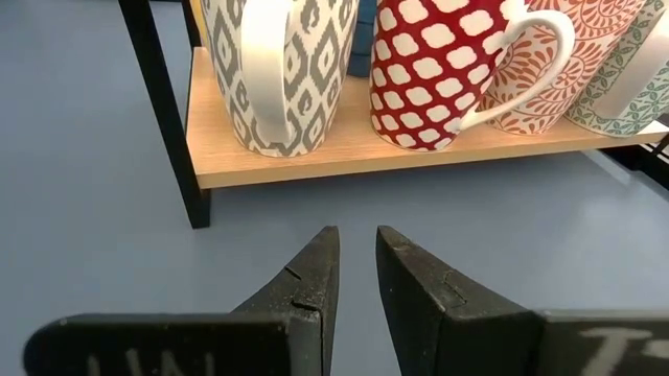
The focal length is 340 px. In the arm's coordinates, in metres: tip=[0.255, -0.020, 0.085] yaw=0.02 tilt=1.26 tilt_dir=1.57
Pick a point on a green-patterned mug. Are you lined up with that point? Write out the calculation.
Green-patterned mug: at (621, 102)
Going straight down, the gripper lands at: (340, 370)
Offset right in the picture ≈ 0.202 m
Offset up in the picture ≈ 0.157 m
Picture right, in the arm's axes = (cos(yaw), sin(yaw)) = (cos(0.02), sin(0.02)) = (1.000, 0.020)
Picture up, in the arm's axes = (-sin(yaw), cos(yaw)) = (-0.020, 1.000)
Move = offset right · picture right + offset up · picture up = 0.202 · (1.000, 0.020) + 0.157 · (-0.020, 1.000) = (0.199, 0.161) m
Target = tip + move = (0.255, -0.020) + (0.199, 0.161) = (0.454, 0.141) m
Distance to move = √(0.199² + 0.161²) = 0.256 m
Lined up (within 0.02 m)? 0.256 ≥ 0.02, so no
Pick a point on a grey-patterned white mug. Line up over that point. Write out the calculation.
Grey-patterned white mug: at (279, 40)
Going straight down, the gripper lands at: (340, 370)
Offset right in the picture ≈ -0.036 m
Offset up in the picture ≈ 0.079 m
Picture right, in the arm's axes = (cos(yaw), sin(yaw)) = (cos(0.02), sin(0.02)) = (1.000, 0.020)
Picture up, in the arm's axes = (-sin(yaw), cos(yaw)) = (-0.020, 1.000)
Move = offset right · picture right + offset up · picture up = -0.036 · (1.000, 0.020) + 0.079 · (-0.020, 1.000) = (-0.038, 0.078) m
Target = tip + move = (0.255, -0.020) + (-0.038, 0.078) = (0.217, 0.058) m
Distance to move = √((-0.038)² + 0.078²) = 0.087 m
Already lined up (within 0.02 m)? 0.087 ≥ 0.02, so no
